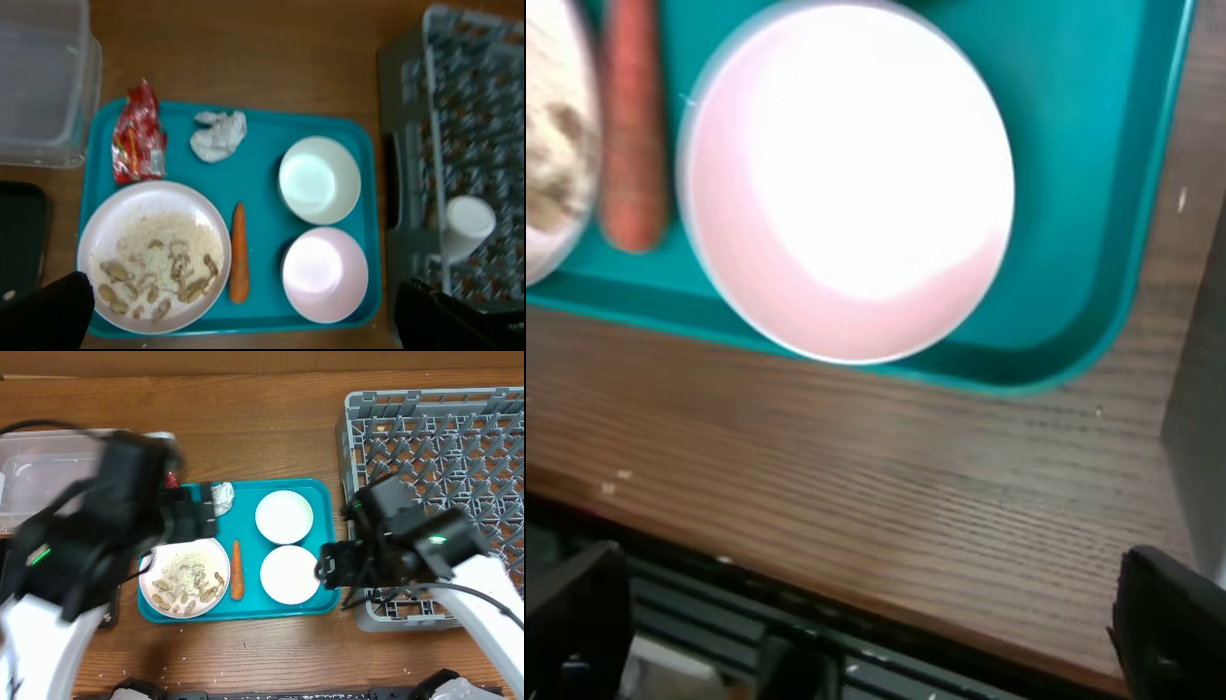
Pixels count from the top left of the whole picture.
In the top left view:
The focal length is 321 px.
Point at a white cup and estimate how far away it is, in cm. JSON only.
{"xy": [468, 225], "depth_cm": 39.6}
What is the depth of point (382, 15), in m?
0.574
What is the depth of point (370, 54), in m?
0.552
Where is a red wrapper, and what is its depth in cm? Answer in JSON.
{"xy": [140, 134], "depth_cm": 41.4}
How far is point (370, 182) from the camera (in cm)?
48.9
